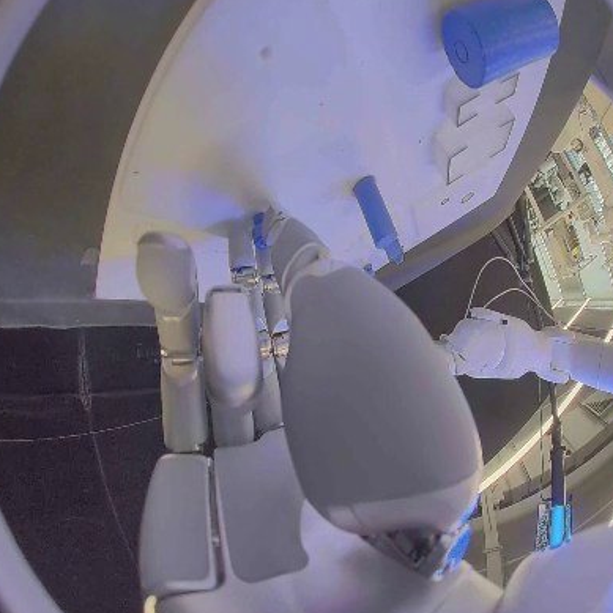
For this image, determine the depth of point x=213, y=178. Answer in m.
Depth: 0.109 meters.
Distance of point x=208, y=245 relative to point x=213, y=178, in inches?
Around 2.3 inches, point to point.
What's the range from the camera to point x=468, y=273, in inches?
The camera is 24.4 inches from point x=468, y=273.
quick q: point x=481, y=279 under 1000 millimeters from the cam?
yes
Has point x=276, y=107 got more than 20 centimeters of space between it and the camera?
no
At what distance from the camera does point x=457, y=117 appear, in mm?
95 millimeters from the camera.
